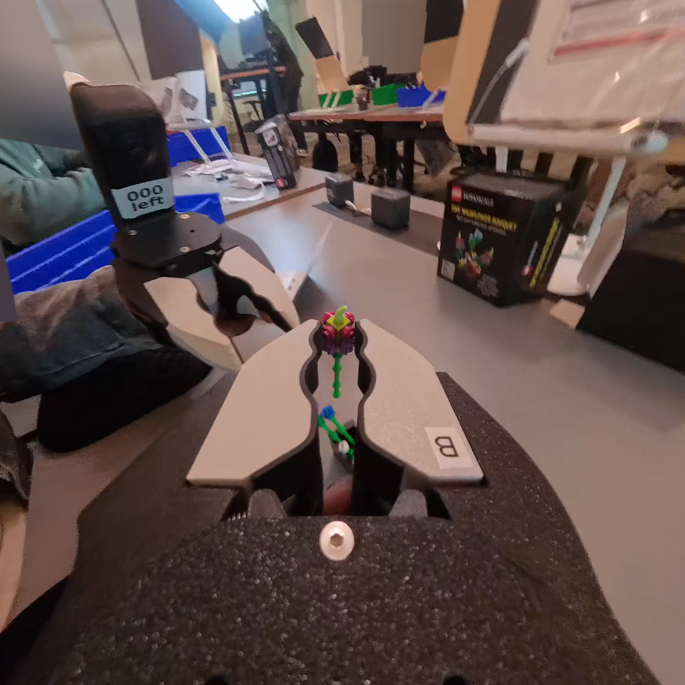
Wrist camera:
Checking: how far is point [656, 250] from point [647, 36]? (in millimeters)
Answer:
201 mm.
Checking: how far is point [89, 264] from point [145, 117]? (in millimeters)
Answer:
475 mm.
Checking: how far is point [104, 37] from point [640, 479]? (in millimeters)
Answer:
7513 mm.
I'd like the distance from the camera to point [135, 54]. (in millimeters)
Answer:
4689 mm.
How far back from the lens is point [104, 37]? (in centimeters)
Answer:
444.9 cm.
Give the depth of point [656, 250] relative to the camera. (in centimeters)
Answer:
24.0 cm.
